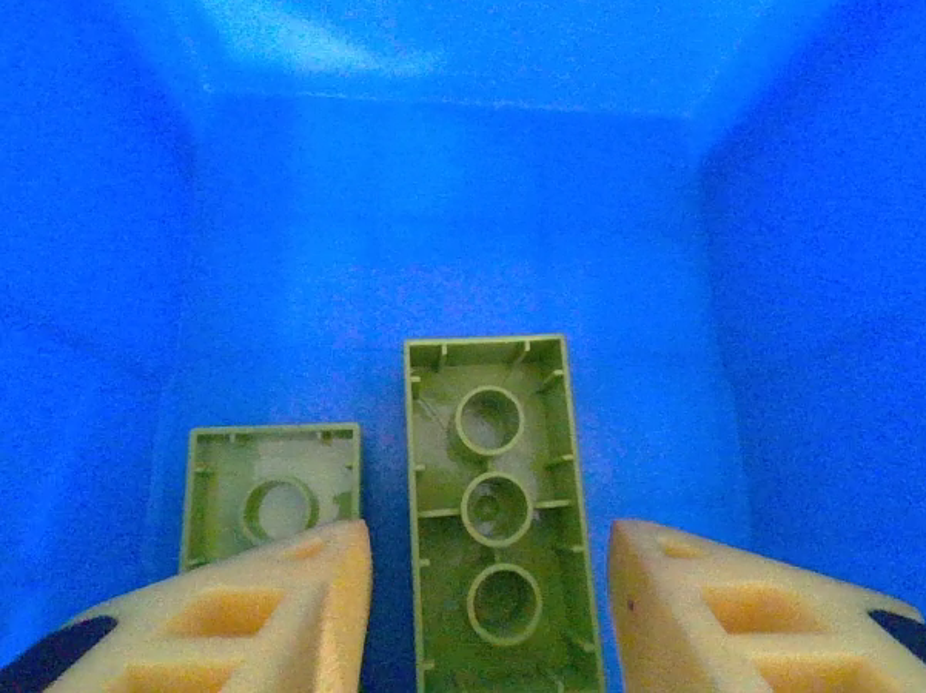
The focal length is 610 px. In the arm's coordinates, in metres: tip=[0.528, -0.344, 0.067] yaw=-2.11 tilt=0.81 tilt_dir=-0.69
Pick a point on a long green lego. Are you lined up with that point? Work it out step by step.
Long green lego: pixel (490, 493)
Where the gripper would land if lowered straight down: (470, 552)
Error right in the image ≈ 0.004 m
Error up in the image ≈ 0.011 m
Image right, in the arm's axes = (cos(yaw), sin(yaw)) = (cos(-2.11), sin(-2.11)) = (-0.513, -0.858)
Image up, in the arm's axes = (-sin(yaw), cos(yaw)) = (0.858, -0.513)
Move = error right · image right + error up · image up = 0.004 · (-0.513, -0.858) + 0.011 · (0.858, -0.513) = (0.007, -0.009) m
Goal = tip + move = (0.528, -0.344) + (0.007, -0.009) = (0.535, -0.353) m
Distance to move = √(0.007² + (-0.009)²) = 0.011 m
Lined up (within 0.02 m)? 0.011 < 0.02, so yes
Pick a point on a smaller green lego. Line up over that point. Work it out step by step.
Smaller green lego: pixel (270, 493)
Where the gripper would land if lowered straight down: (470, 552)
Error right in the image ≈ -0.038 m
Error up in the image ≈ 0.011 m
Image right, in the arm's axes = (cos(yaw), sin(yaw)) = (cos(-2.11), sin(-2.11)) = (-0.513, -0.858)
Image up, in the arm's axes = (-sin(yaw), cos(yaw)) = (0.858, -0.513)
Move = error right · image right + error up · image up = -0.038 · (-0.513, -0.858) + 0.011 · (0.858, -0.513) = (0.029, 0.027) m
Goal = tip + move = (0.528, -0.344) + (0.029, 0.027) = (0.557, -0.317) m
Distance to move = √(0.029² + 0.027²) = 0.040 m
Lined up to begin with (within 0.02 m)? 0.040 ≥ 0.02, so no
